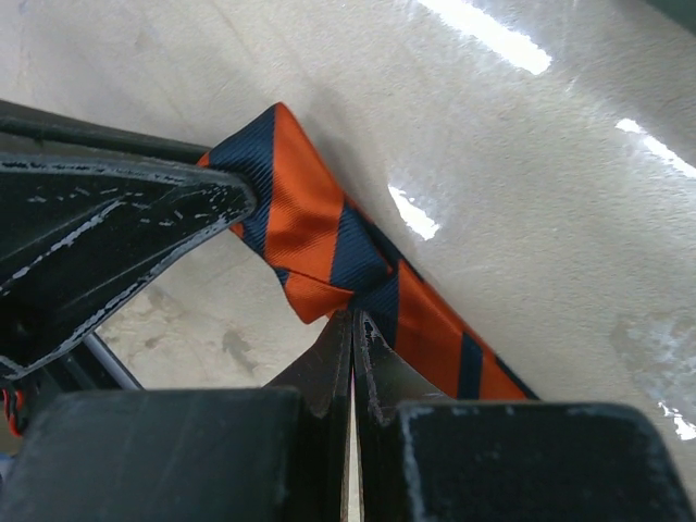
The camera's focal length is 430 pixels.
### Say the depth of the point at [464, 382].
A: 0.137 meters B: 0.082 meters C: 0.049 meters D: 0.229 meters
A

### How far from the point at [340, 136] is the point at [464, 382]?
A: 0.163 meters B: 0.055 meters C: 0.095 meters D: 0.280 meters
C

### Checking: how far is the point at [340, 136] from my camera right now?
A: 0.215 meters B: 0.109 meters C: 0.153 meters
C

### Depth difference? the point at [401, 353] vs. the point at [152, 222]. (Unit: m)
0.021 meters

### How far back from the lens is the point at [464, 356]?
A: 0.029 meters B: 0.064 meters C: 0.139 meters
C

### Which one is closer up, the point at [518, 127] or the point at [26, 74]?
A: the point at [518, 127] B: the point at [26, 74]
A

